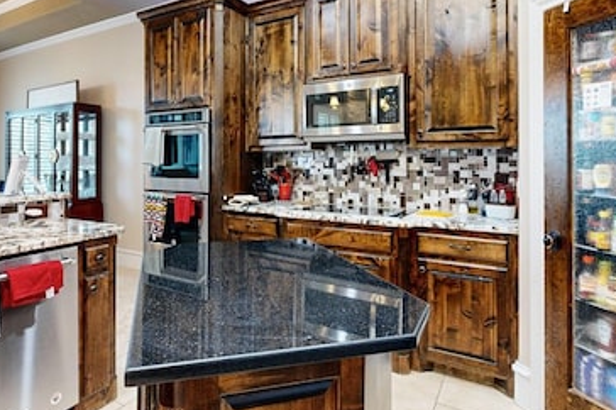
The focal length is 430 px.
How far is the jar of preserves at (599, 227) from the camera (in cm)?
192.5
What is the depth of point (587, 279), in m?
1.97
